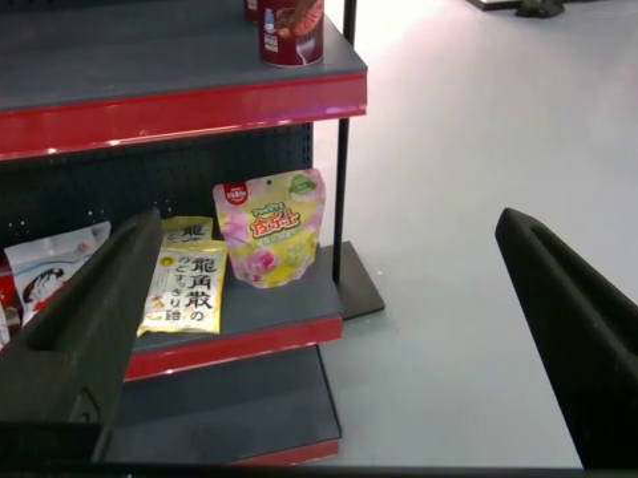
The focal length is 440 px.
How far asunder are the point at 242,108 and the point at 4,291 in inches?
22.42

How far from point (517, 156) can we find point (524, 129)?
0.717ft

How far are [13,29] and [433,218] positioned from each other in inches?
56.09

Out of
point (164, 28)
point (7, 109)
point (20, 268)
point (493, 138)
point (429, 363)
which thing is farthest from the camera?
point (493, 138)

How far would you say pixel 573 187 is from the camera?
185.6cm

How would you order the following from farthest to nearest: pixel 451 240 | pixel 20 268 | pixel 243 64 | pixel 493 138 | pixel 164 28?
pixel 493 138, pixel 451 240, pixel 20 268, pixel 164 28, pixel 243 64

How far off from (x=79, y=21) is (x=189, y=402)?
2.783 feet

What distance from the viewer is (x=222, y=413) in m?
1.044

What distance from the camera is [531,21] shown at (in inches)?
115.54

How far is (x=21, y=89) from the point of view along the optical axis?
0.388 metres

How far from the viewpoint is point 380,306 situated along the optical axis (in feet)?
4.454

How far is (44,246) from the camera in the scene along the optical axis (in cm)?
73.8

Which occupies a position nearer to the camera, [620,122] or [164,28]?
[164,28]

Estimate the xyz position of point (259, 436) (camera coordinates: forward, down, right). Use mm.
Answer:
(1018, 463, -138)

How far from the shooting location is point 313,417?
1056 millimetres

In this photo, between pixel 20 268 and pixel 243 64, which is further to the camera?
pixel 20 268

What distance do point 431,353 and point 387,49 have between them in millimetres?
1932

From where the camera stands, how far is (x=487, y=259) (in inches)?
61.13

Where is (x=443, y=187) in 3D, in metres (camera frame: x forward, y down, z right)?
(1.804, -0.204, 0.501)

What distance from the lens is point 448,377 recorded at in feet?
4.040

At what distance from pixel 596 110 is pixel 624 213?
73.8 centimetres

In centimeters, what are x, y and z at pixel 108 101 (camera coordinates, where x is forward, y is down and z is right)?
(37.8, -12.2, -18.6)
